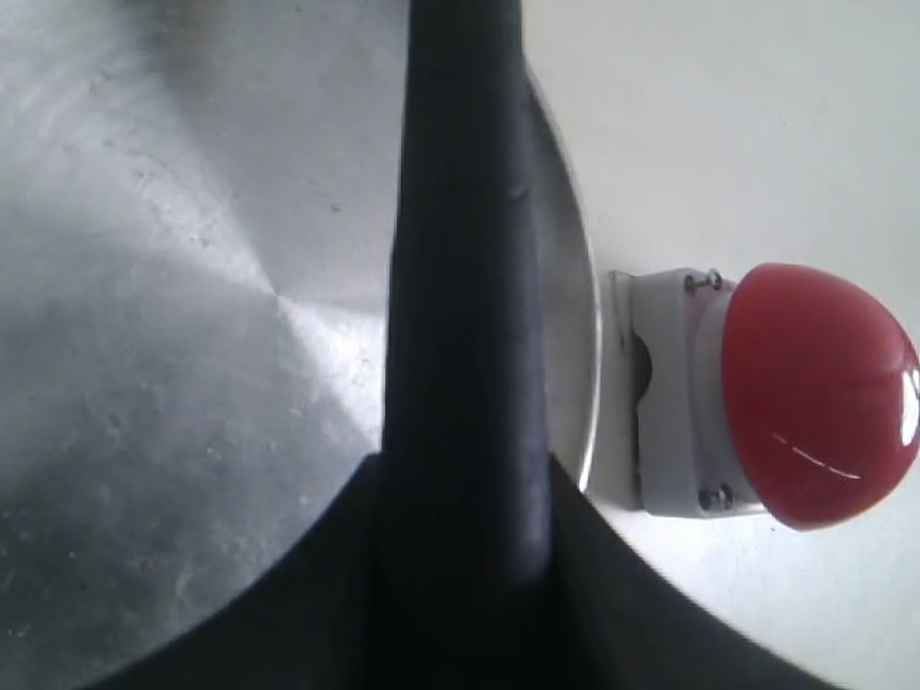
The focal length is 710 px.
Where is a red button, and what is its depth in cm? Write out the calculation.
Position in the image: (820, 362)
Edge pixels: (820, 272), (820, 525)
Span in the image = 525 - 272 = 253 px
Real span ~ 8.2 cm
Distance = focal length * real span / span in the image = 710 * 8.2 / 253 = 23.0 cm
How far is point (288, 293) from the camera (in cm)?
16.1
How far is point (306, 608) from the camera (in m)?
0.069
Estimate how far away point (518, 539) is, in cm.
7.8
